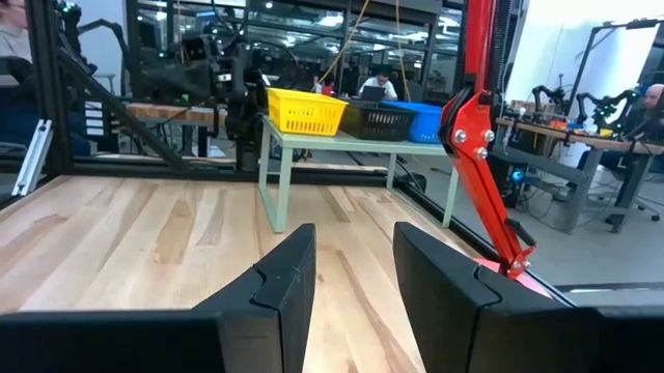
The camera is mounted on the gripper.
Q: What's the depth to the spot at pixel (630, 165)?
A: 114.8 in.
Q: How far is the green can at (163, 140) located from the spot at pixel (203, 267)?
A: Not found.
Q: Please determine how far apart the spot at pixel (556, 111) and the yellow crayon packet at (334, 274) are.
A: No yellow crayon packet visible.
